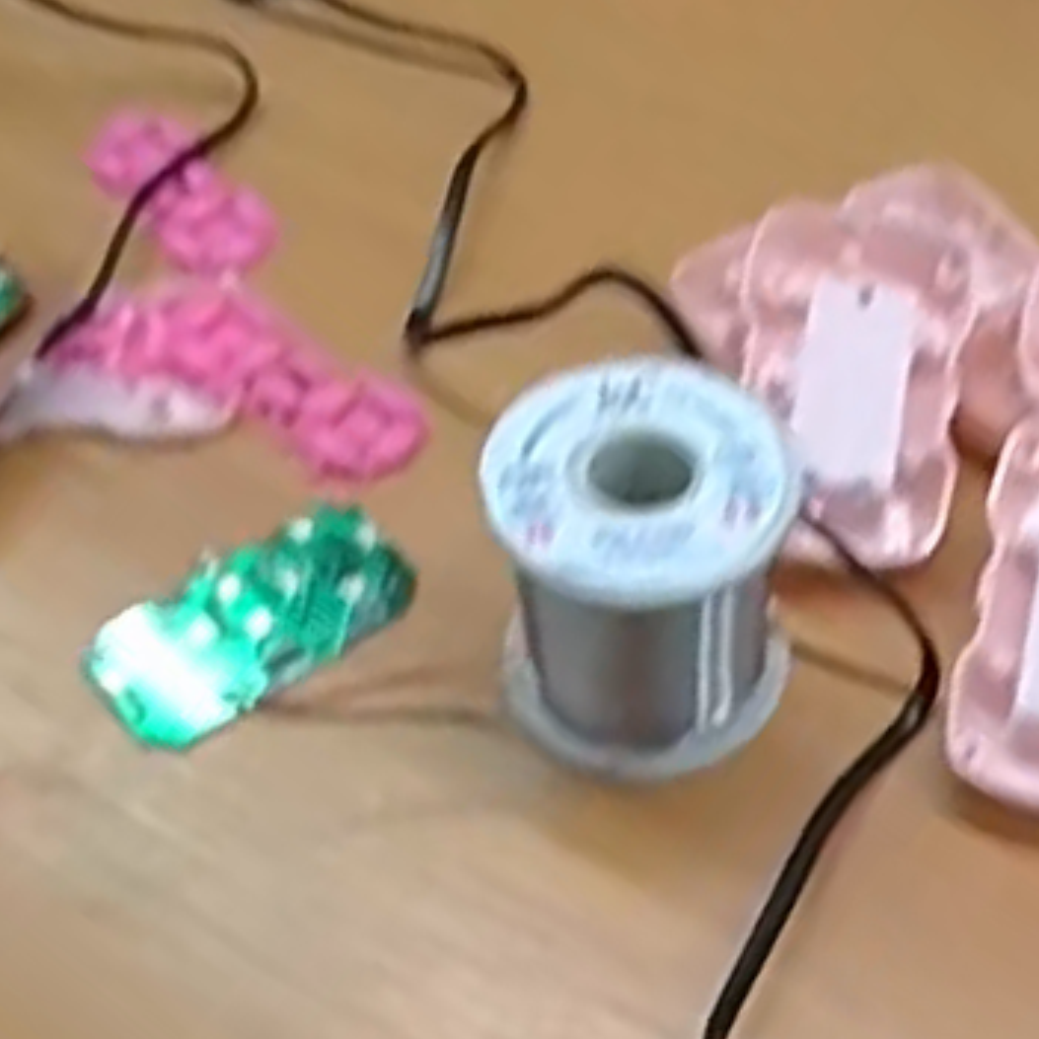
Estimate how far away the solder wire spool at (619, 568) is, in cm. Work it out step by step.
Edges: (638, 355), (638, 780)
Real size ~ 8.9 cm
Size in the image = 780 - 355 = 425 px
Focal length ~ 1760 px
Depth = focal length * real size / size in the image = 1760 * 8.9 / 425 = 36.9 cm
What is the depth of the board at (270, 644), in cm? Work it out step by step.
Edges: (108, 708), (391, 540)
Real size ~ 7.5 cm
Size in the image = sqrt((391 - 108)**2 + (708 - 540)**2) = 329 px
Depth = focal length * real size / size in the image = 1760 * 7.5 / 329 = 40.1 cm
